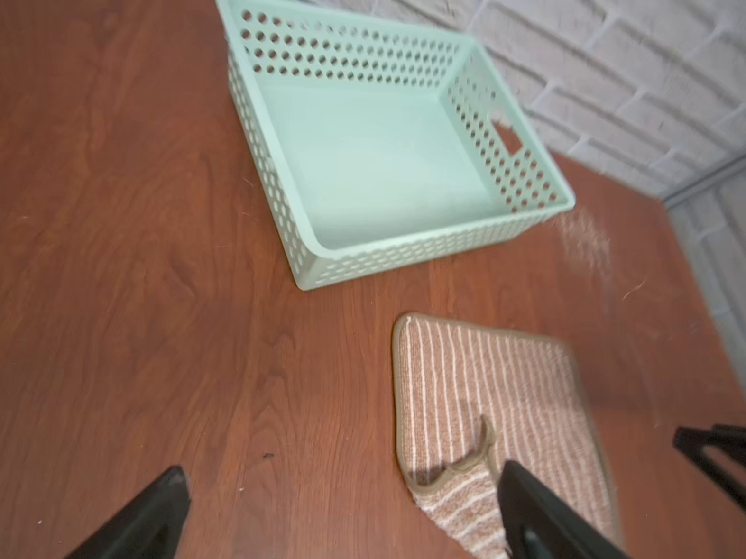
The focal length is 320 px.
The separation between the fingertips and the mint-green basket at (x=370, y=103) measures 417 millimetres.
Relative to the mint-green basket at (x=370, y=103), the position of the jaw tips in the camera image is lower.
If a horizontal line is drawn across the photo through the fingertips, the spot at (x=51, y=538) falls below it.
